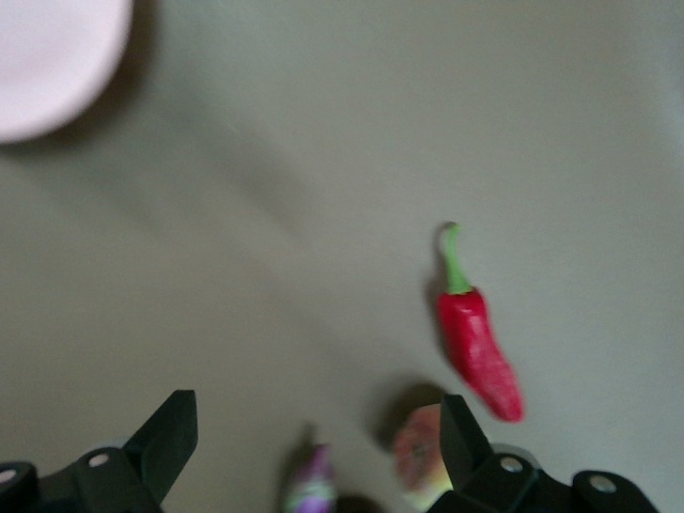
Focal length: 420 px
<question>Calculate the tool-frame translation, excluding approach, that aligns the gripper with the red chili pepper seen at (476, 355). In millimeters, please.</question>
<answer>right by 111 millimeters, down by 24 millimeters</answer>
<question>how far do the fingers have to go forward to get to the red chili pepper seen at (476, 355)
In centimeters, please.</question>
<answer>15.3 centimeters</answer>
